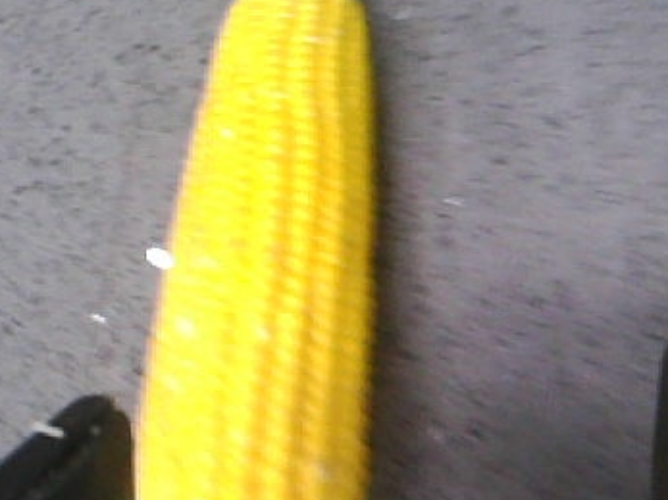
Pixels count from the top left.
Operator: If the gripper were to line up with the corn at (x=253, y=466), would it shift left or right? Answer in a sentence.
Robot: I'm going with left.
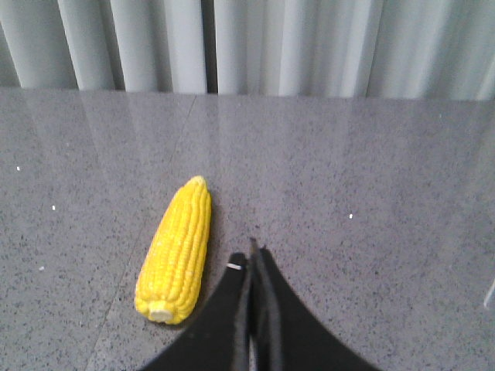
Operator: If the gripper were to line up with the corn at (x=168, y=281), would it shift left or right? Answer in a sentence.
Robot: I'm going with left.
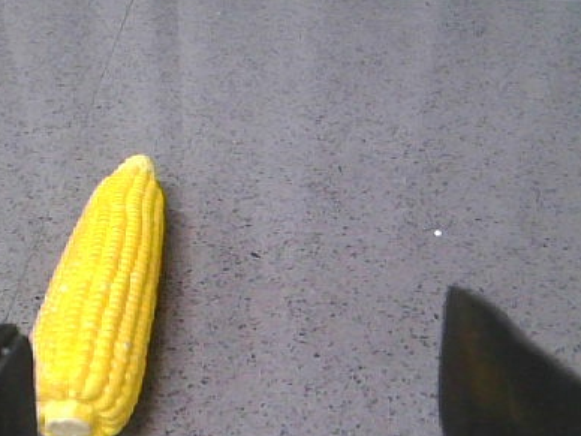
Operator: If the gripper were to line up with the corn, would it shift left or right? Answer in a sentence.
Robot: I'm going with left.
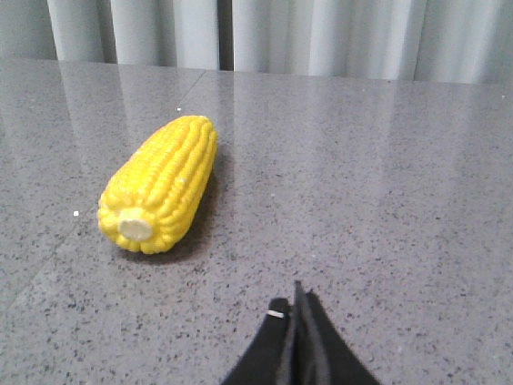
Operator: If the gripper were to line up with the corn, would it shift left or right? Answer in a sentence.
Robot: I'm going with left.
